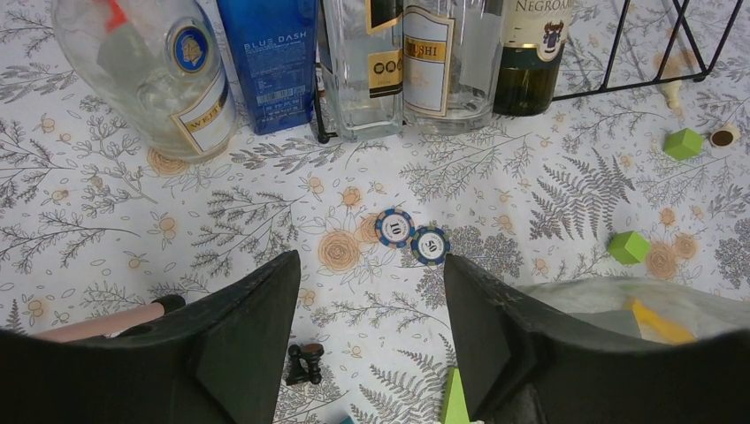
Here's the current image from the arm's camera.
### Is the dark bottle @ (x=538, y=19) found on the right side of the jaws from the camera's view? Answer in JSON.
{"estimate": true}

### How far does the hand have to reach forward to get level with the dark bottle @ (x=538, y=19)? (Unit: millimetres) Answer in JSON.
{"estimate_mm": 262}

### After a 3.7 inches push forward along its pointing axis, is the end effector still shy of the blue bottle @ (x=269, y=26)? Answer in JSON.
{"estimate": true}

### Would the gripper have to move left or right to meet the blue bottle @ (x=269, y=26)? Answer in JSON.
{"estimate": "left"}

